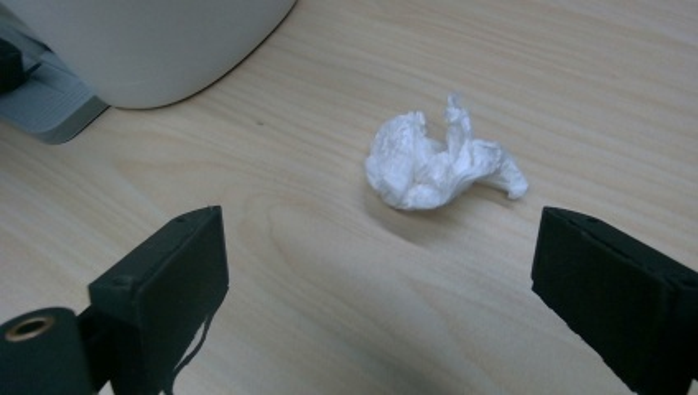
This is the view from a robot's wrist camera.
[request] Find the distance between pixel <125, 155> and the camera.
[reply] ~18.8 cm.
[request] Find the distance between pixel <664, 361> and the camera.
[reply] ~6.0 cm.
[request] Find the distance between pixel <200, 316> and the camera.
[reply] ~7.6 cm.
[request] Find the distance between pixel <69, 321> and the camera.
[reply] ~5.2 cm.
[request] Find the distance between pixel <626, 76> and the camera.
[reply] ~21.0 cm.
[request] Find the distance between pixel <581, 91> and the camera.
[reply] ~20.5 cm.
